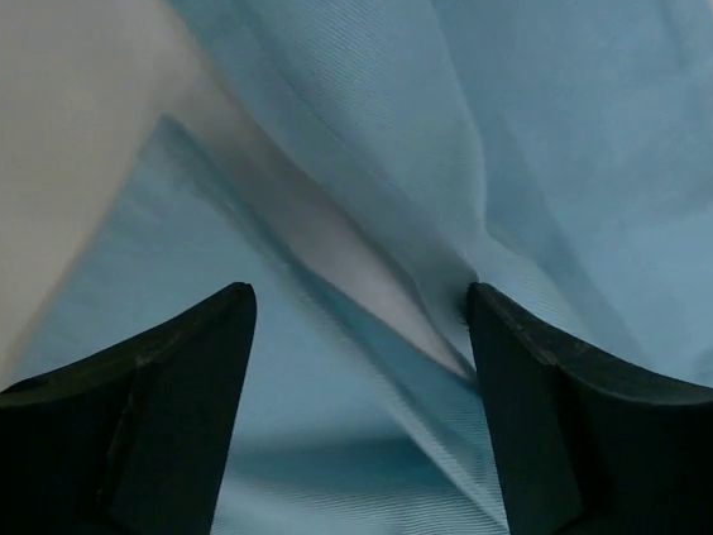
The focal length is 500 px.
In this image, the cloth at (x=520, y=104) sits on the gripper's right.
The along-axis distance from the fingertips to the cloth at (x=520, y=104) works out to 0.079 meters.
